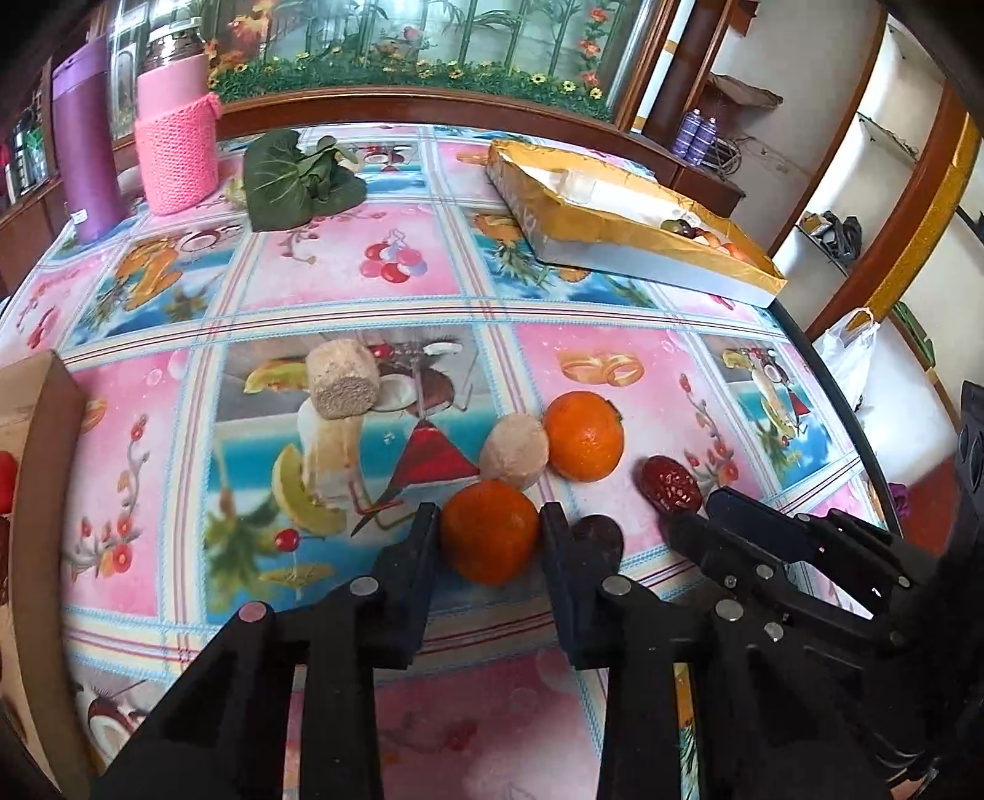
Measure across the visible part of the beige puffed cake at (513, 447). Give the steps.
True size ≈ 2.3 cm
Edges: (486, 440), (548, 456)
Size in the image = sqrt((548 - 486)^2 + (456 - 440)^2) = 64 px
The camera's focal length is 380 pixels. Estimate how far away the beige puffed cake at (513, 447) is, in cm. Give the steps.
Depth = focal length * true size / size in the image = 380 * 2.3 / 64 = 13.7 cm
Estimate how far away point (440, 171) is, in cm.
31.5
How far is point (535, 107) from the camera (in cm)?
89.2
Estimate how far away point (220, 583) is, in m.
0.096
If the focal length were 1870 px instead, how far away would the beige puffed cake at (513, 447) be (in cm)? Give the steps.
Depth = focal length * true size / size in the image = 1870 * 2.3 / 64 = 67.2 cm
